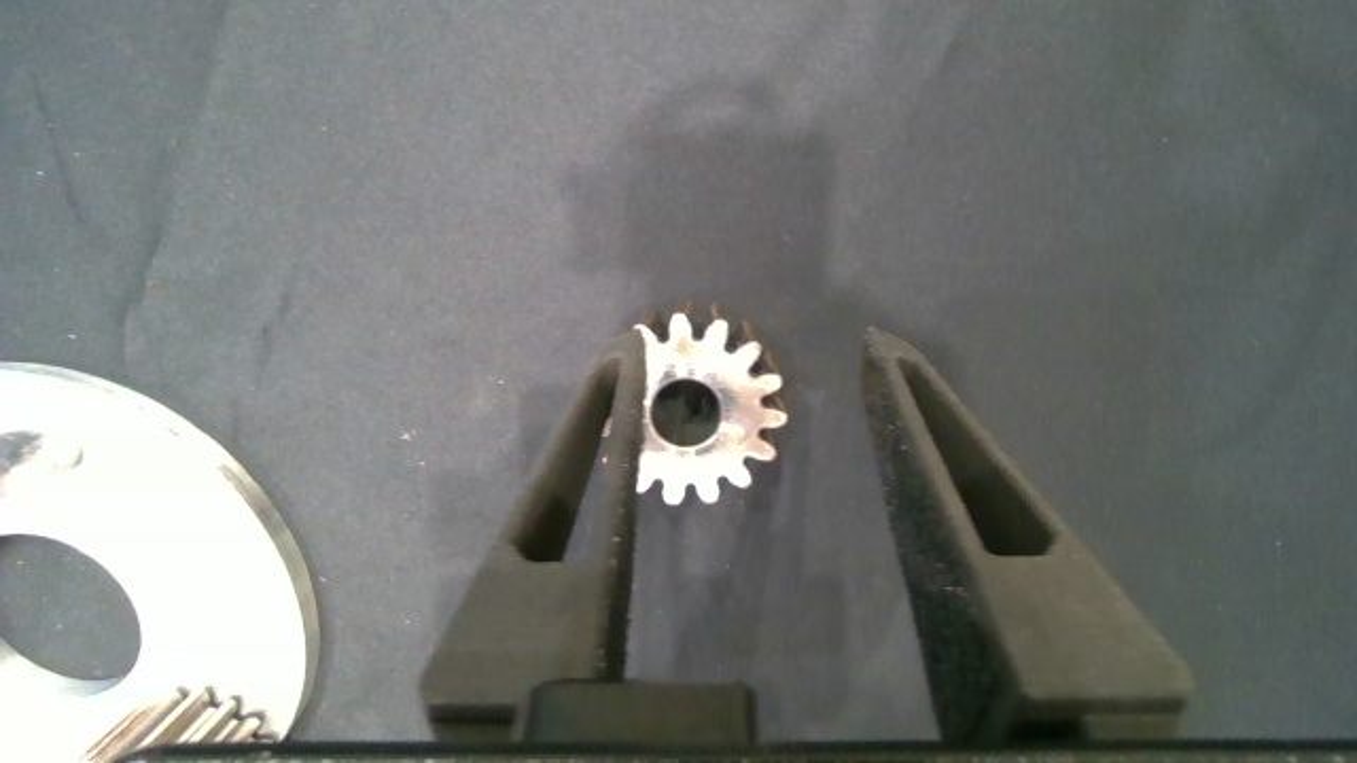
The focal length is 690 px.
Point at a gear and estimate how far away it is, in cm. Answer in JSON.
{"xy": [690, 363], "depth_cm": 15.9}
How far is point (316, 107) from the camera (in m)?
0.157
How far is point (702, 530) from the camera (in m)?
0.182
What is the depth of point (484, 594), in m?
0.073
